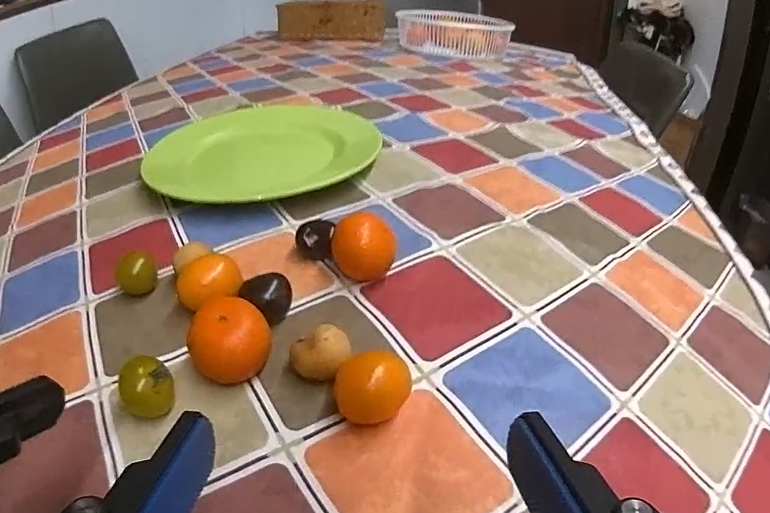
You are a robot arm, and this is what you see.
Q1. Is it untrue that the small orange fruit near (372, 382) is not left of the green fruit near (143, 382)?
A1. no

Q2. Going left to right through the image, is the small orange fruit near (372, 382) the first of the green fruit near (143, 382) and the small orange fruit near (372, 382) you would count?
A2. no

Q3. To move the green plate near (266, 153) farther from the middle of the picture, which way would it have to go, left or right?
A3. left

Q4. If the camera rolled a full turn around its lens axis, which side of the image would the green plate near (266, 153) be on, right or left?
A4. left

